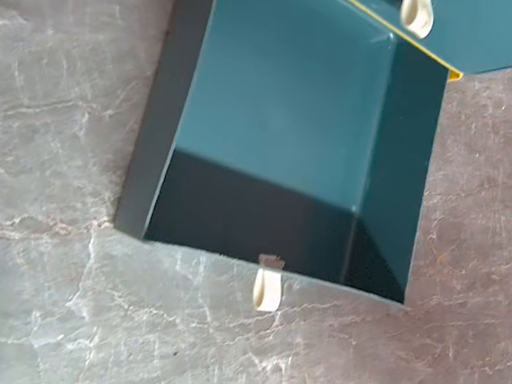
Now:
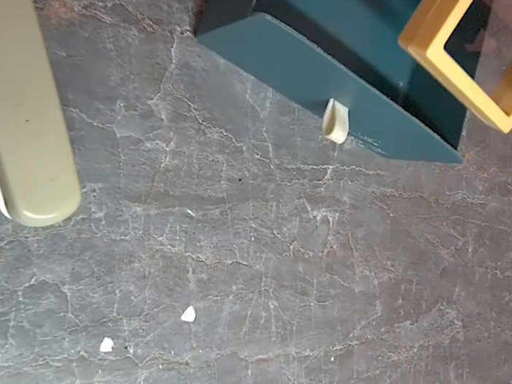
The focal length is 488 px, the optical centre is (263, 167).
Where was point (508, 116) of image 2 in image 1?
moved
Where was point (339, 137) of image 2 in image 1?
[271, 306]
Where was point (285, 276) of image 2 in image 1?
out of view
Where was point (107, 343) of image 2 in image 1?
out of view
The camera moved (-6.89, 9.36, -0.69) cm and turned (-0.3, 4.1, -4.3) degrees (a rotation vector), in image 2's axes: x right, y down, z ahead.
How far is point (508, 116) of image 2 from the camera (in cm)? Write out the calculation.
Same point in image 1: it moved, so can't triangulate
Depth by eye ≈ 26.1 cm
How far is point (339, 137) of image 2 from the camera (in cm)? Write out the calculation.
Same point in image 1: (271, 306)
Lens distortion: small, but non-square pixels can throw off triangulation
Depth by eye ≈ 30.1 cm
